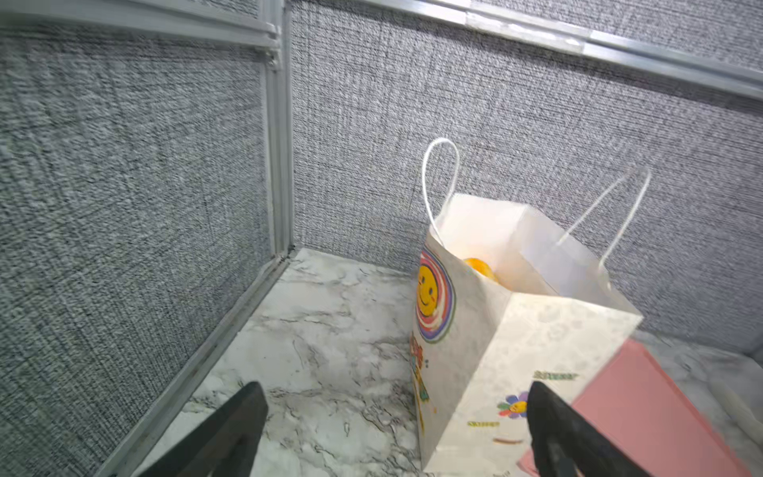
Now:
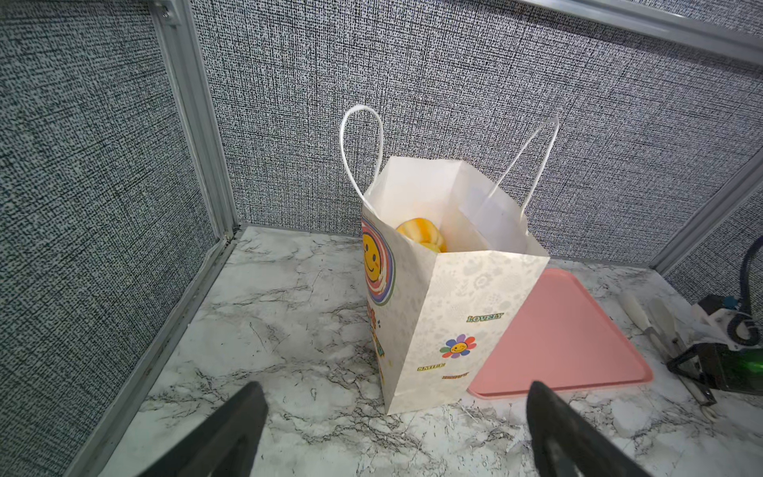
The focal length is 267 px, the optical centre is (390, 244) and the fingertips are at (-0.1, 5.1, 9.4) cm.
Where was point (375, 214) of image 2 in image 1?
[441, 245]
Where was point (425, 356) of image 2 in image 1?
[478, 410]
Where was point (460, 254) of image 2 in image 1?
[538, 297]
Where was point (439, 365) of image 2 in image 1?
[493, 423]
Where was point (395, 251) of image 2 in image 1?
[458, 285]
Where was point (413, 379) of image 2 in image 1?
[461, 435]
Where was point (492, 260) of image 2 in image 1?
[572, 309]
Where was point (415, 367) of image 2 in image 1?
[465, 420]
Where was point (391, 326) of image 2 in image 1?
[442, 368]
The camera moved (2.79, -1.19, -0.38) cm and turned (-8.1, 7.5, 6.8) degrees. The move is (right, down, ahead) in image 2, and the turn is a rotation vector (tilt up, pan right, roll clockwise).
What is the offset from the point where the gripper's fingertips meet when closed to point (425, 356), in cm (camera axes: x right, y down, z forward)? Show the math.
Same point in image 1: (478, 410)
Lens distortion: small
With the camera's turn undone = (478, 410) rotated by (8.1, -7.5, -6.8) degrees = (451, 349)
Disparity in x = 451 - 425 = 26 px
Pixels from centre = 451 - 390 = 61 px
Depth = (focal length * move right - pixels from centre * move ahead) / disparity = (267 * 2.79 - 61 * (-0.38)) / 26 = (744.93 - (-23.18)) / 26 = 768.11 / 26 = 29.5 cm
Right of the camera: about 3.7 cm
Down from the camera: about 11.6 cm
Offset = (right, down, depth) - fingertips = (3.7, 11.6, 29.5) - (-0.1, 5.1, 9.4) = (3.8, 6.5, 20.1) cm
Between the fingers? no
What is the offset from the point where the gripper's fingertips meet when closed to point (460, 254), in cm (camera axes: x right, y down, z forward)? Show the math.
Same point in image 1: (538, 297)
Lens distortion: small
With the camera's turn undone = (538, 297) rotated by (8.1, -7.5, -6.8) degrees = (496, 242)
Disparity in x = 496 - 460 = 36 px
Pixels from centre = 496 - 390 = 106 px
Depth = (focal length * move right - pixels from centre * move ahead) / disparity = (267 * 2.79 - 106 * (-0.38)) / 36 = (744.93 - (-40.28)) / 36 = 785.21 / 36 = 21.8 cm
Right of the camera = (x - centre x) * depth / focal length = (460 - 390) * 21.8 / 267 = 5.7 cm
Down from the camera = (y - centre y) * depth / focal length = (254 - 244) * 21.8 / 267 = 0.8 cm
Offset = (right, down, depth) - fingertips = (5.7, 0.8, 21.8) - (-0.1, 5.1, 9.4) = (5.8, -4.3, 12.4) cm
Between the fingers? no
